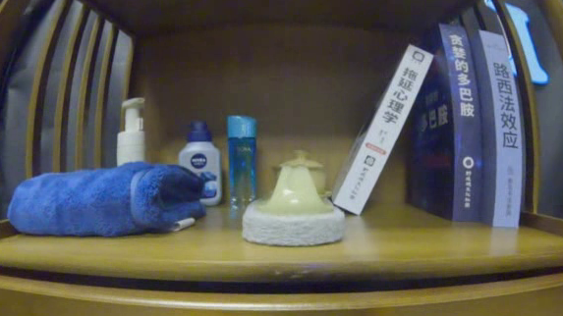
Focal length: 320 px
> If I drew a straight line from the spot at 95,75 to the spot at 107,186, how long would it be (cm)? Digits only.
29.0
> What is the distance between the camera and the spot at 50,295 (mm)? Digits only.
126
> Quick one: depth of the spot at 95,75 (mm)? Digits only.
408
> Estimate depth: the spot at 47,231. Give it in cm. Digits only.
21.7
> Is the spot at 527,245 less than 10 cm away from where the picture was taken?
no
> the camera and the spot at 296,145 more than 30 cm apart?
yes
